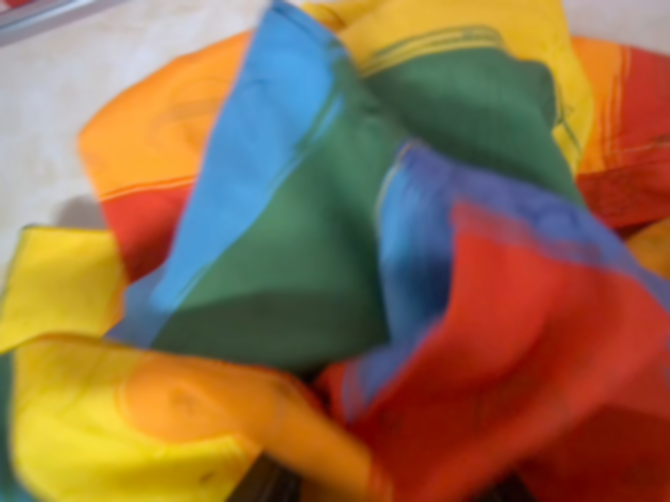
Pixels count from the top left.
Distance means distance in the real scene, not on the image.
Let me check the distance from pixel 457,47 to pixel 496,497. 103mm
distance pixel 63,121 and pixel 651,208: 311mm
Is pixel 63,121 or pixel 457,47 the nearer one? Pixel 457,47
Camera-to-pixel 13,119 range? 252mm
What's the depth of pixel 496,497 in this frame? 63mm
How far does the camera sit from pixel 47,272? 195mm
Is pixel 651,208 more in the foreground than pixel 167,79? Yes
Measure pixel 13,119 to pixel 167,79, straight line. 167mm
